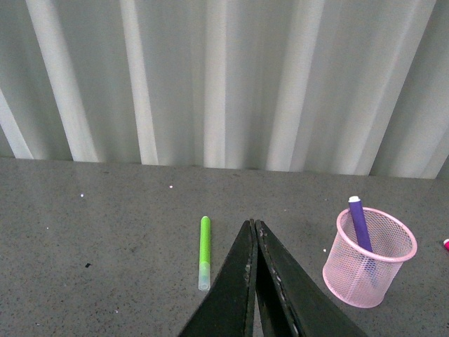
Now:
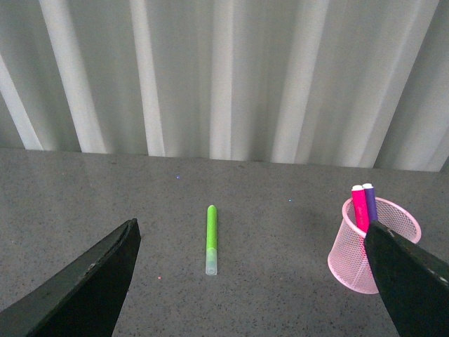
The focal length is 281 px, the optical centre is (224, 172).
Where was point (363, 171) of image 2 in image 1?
[359, 179]
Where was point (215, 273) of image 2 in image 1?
[208, 288]
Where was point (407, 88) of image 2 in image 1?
[403, 95]
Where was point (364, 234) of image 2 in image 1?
[359, 248]
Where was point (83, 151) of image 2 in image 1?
[74, 159]
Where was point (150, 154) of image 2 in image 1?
[143, 163]
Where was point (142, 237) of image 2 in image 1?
[133, 251]
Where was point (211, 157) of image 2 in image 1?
[205, 165]
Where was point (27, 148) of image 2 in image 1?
[16, 157]
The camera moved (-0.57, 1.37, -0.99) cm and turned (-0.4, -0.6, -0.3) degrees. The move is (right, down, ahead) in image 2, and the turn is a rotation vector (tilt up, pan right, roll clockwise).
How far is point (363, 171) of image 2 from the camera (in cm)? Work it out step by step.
Match in image 1: (359, 179)
Lens distortion: small
With the camera's turn undone = (359, 179) rotated by (0.4, 0.6, 0.3) degrees = (363, 178)
Parallax in y = 178 - 171 = 7 px, too small to triangulate
Estimated depth ≈ 64.9 cm
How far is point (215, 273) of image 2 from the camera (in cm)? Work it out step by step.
Match in image 1: (208, 288)
Lens distortion: small
With the camera's turn undone = (208, 288) rotated by (0.4, 0.6, 0.3) degrees = (210, 286)
Parallax in y = 286 - 273 = 13 px
Pixels from centre = 286 - 172 = 114 px
Depth = (focal length · move down - pixels from centre · move ahead) / parallax = (281 · 1.37 - 114 · (-0.99)) / 13 = (384.97 - (-112.86)) / 13 = 497.83 / 13 = 38.3 cm
